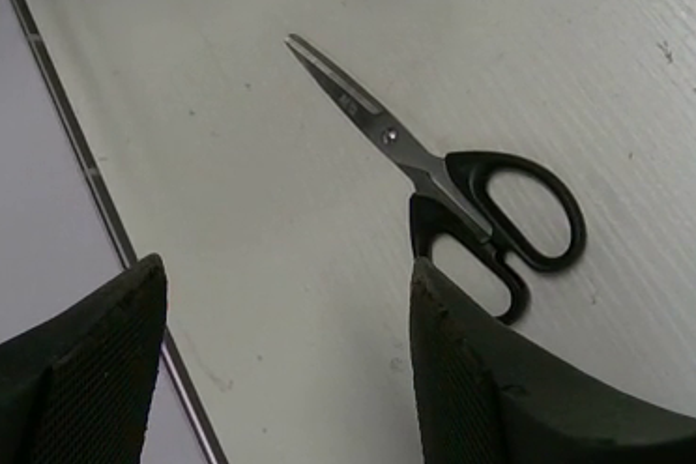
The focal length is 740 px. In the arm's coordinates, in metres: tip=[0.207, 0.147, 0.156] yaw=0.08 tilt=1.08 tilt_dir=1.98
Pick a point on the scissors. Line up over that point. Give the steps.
Scissors: pixel (451, 206)
Spot straight below the gripper: (495, 274)
Gap right in the picture ≈ -0.017 m
Gap up in the picture ≈ 0.025 m
Picture right, in the arm's axes = (cos(yaw), sin(yaw)) = (cos(0.08), sin(0.08)) = (0.997, 0.080)
Picture up, in the arm's axes = (-sin(yaw), cos(yaw)) = (-0.080, 0.997)
Move = gap right × picture right + gap up × picture up = -0.017 × (0.997, 0.080) + 0.025 × (-0.080, 0.997) = (-0.019, 0.024) m
Target = tip + move = (0.207, 0.147) + (-0.019, 0.024) = (0.188, 0.171) m
Distance to move = √((-0.019)² + 0.024²) = 0.031 m
Lined up to begin with (within 0.02 m)? 0.031 ≥ 0.02, so no
